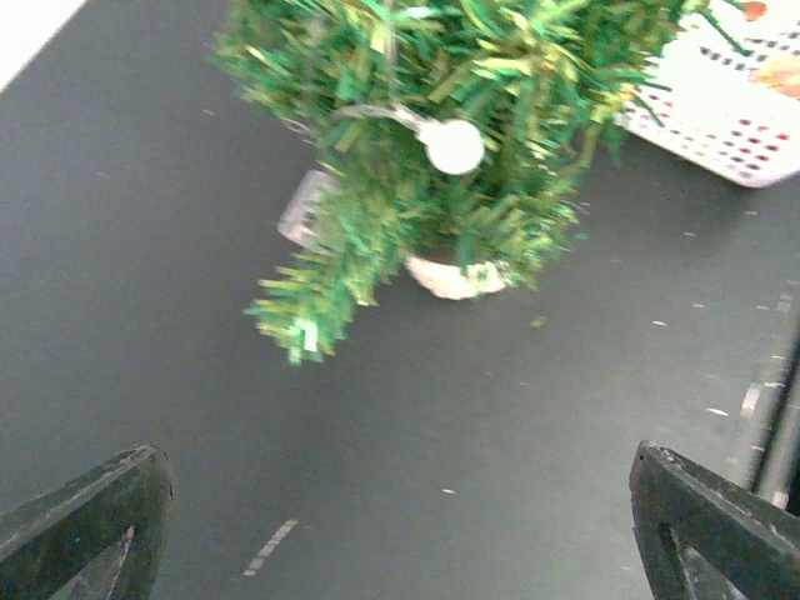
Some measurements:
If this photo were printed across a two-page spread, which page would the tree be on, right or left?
Right.
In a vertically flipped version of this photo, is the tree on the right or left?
Right.
